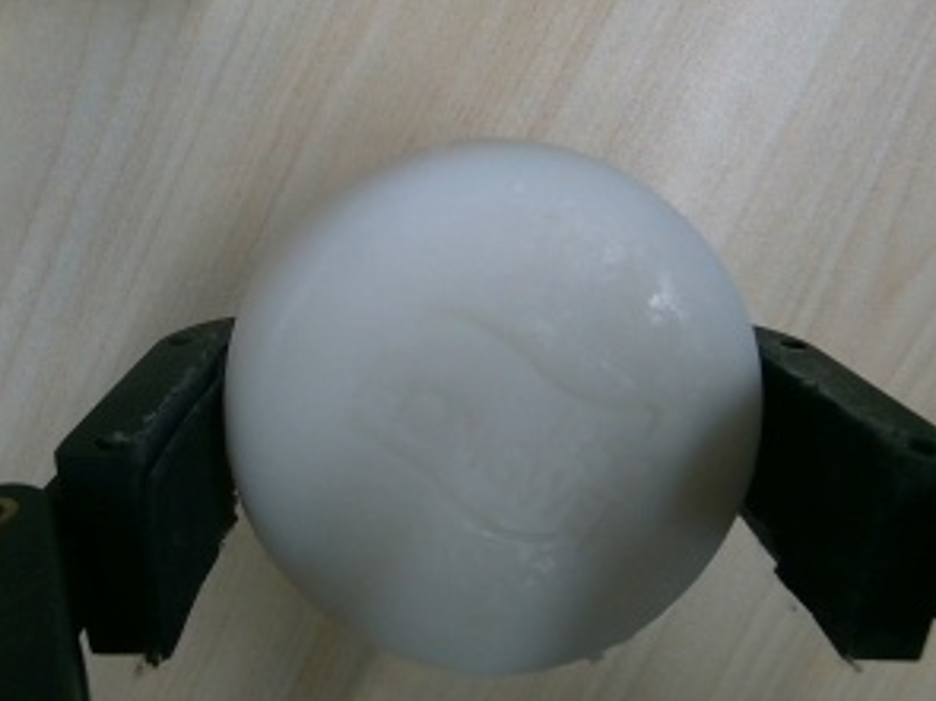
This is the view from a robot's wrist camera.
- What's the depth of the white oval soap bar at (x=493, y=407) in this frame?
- 7.4 cm
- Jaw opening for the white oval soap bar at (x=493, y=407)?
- 6.0 cm
